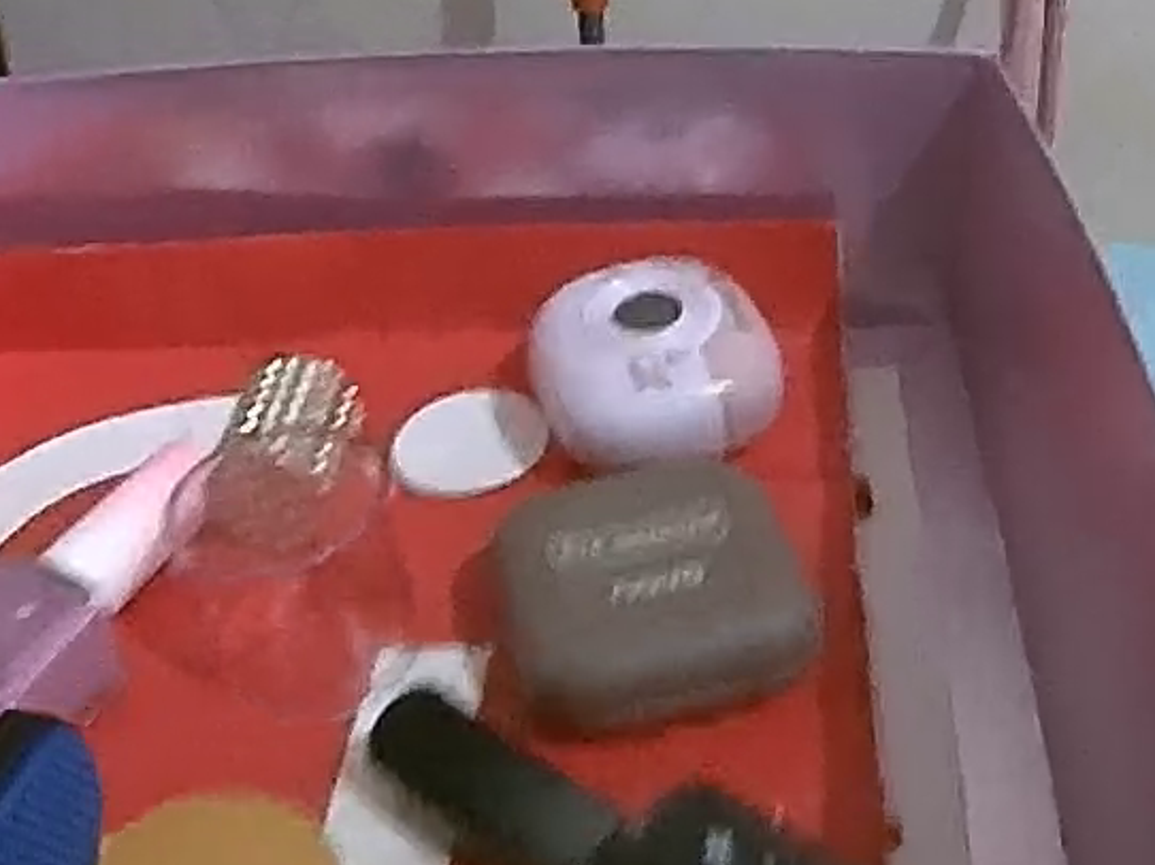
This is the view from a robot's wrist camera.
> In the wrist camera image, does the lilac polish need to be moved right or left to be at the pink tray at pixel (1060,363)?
Right.
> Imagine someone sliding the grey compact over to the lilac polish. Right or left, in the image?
Left.
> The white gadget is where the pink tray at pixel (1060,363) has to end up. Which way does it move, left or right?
Left.
